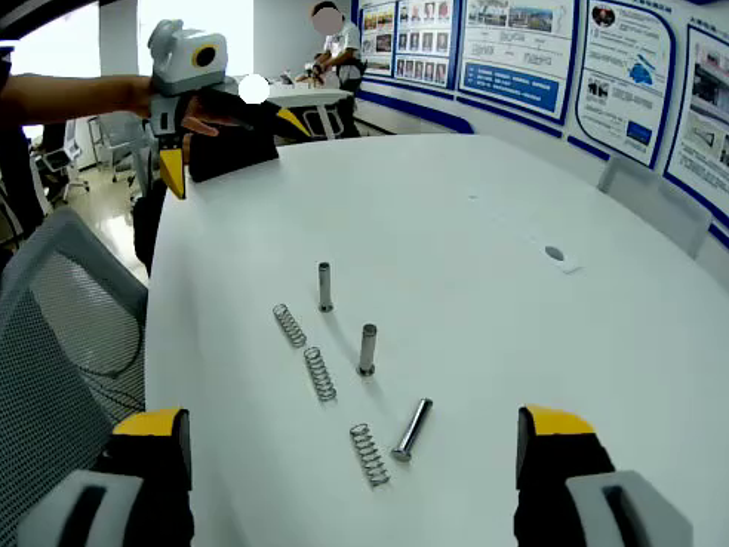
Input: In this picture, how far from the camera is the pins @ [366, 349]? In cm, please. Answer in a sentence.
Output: Seen from the camera, the pins @ [366, 349] lies at a depth of 25.5 cm.
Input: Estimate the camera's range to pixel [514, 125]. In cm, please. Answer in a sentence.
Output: Pixel [514, 125] appears at a camera distance of 216.1 cm.
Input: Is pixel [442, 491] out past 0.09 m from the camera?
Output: Yes
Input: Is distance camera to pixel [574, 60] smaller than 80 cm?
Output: No
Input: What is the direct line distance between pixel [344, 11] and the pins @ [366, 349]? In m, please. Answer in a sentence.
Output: Measured in 3D, the distance from pixel [344, 11] to the pins @ [366, 349] is 5.217 m.
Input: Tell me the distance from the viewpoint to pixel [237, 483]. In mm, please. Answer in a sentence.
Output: Pixel [237, 483] is at a depth of 184 mm.
